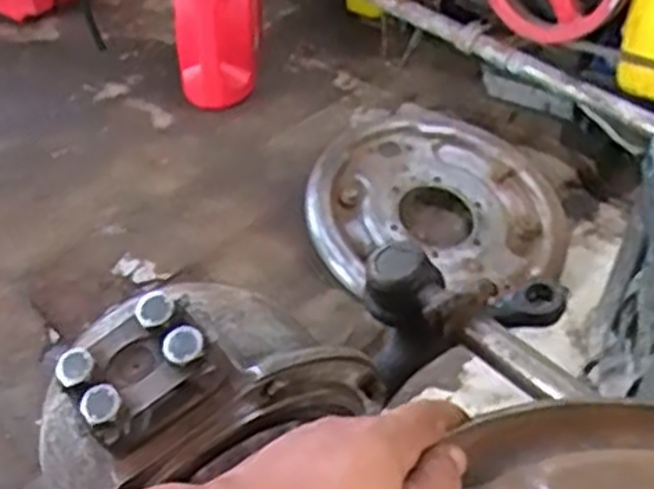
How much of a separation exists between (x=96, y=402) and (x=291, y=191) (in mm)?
744

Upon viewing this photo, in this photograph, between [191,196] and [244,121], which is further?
[244,121]

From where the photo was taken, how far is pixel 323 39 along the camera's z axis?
1453 mm

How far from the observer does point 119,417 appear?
0.36 metres

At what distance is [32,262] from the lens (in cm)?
100.7

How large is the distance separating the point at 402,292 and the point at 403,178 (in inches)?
20.84

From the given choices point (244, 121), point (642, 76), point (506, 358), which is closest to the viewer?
point (506, 358)

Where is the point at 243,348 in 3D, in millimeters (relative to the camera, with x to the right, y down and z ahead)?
(-42, 51, 422)

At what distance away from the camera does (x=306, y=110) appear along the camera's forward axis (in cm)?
123.8

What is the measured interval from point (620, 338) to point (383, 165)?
1.071 feet

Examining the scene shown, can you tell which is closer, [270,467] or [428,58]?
[270,467]

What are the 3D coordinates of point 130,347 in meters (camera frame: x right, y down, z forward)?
(-0.090, 0.047, 0.387)

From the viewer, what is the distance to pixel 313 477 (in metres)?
0.33

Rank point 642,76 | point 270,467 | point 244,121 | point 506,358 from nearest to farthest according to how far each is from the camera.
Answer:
point 270,467
point 506,358
point 642,76
point 244,121

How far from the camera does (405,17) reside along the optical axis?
117.3cm

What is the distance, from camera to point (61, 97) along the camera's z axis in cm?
122.7

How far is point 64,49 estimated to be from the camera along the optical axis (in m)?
1.30

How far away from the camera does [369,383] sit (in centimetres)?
47.0

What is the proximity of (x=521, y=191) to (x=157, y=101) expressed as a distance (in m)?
0.52

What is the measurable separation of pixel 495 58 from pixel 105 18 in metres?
0.61

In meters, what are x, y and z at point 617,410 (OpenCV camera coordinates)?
(0.135, 0.079, 0.423)

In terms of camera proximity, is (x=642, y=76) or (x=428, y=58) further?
(x=428, y=58)

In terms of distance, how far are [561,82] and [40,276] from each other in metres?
0.65
